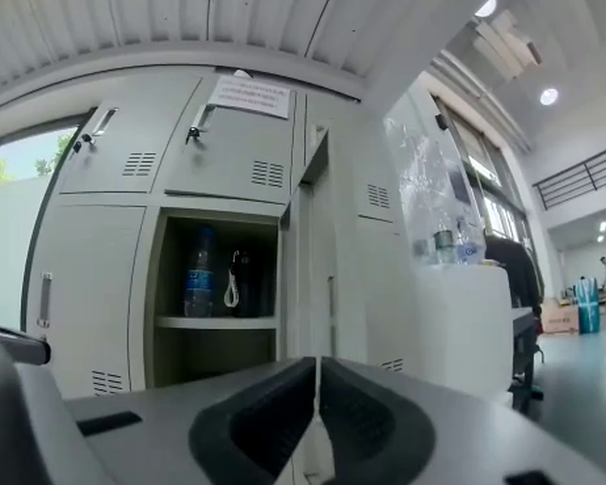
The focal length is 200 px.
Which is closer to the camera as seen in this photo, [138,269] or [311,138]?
[138,269]

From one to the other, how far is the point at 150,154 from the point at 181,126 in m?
0.102

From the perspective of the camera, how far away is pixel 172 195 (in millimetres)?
362

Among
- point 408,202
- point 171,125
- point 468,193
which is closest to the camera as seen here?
point 171,125

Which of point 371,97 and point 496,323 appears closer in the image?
point 496,323

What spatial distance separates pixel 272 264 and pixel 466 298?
0.541 metres

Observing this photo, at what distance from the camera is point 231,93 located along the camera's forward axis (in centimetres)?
47.6

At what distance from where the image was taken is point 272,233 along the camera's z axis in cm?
46.5

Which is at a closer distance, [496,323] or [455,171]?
[496,323]

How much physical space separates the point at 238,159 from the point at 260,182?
0.078 meters

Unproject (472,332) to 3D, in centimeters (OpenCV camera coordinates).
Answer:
(45.7, 23.4, 39.3)

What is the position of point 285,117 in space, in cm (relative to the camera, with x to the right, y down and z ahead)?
(-5.1, -34.3, 50.2)

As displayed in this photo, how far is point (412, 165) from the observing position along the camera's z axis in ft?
2.228

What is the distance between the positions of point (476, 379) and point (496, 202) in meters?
3.390

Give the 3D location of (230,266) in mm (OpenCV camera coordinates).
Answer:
(-184, 59, 484)

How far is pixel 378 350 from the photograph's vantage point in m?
0.371

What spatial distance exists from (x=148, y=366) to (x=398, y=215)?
65.8cm

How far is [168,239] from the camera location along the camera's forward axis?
0.376 metres

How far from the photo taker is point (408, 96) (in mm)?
1771

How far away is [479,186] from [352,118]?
2.708 meters

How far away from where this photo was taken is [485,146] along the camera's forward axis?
3128 millimetres

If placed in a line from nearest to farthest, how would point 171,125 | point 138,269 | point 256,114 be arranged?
point 138,269 → point 171,125 → point 256,114

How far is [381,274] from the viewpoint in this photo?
433 mm
